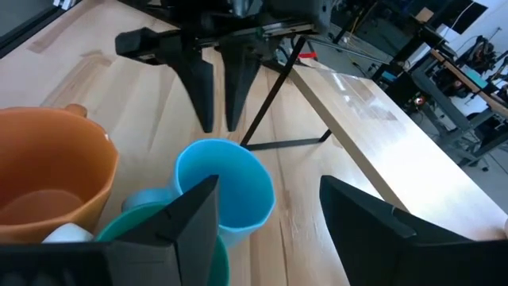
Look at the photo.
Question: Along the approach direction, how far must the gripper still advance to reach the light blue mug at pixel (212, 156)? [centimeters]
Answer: 12.3 cm

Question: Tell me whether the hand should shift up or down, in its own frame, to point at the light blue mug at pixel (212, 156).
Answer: down

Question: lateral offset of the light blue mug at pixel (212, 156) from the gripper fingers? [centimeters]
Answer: left by 4.8 cm

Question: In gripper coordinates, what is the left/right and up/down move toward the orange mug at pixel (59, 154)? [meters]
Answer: left by 0.161 m and down by 0.023 m

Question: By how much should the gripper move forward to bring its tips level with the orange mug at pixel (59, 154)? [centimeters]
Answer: 8.6 cm

